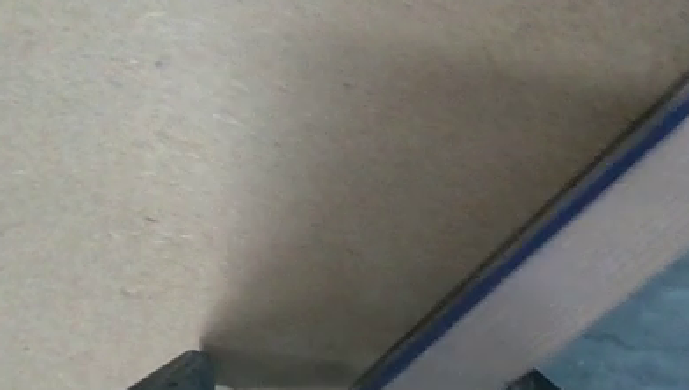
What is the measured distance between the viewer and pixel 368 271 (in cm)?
13.5

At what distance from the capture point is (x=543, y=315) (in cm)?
12.8

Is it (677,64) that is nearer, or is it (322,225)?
(677,64)

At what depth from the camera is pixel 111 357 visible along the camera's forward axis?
162mm

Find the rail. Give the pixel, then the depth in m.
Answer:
(677, 190), 0.112 m

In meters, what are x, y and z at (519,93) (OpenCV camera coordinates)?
(0.026, -0.015, 0.114)

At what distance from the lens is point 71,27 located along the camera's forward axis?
12.8 cm

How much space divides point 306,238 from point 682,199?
6.2cm

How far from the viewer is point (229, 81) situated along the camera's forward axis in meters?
0.125

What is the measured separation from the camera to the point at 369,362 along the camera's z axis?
0.145 m

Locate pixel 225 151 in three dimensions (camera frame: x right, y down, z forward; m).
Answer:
(-0.020, -0.007, 0.131)

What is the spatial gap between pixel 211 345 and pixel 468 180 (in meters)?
0.064

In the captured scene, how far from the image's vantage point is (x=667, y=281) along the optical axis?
5.11 inches

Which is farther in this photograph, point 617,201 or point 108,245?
point 108,245

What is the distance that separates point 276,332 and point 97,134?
4.9cm

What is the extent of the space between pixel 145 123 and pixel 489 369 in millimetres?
74

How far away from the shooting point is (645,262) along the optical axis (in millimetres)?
119

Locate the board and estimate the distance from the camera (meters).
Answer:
(62, 118), 0.136 meters

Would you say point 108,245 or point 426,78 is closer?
point 426,78
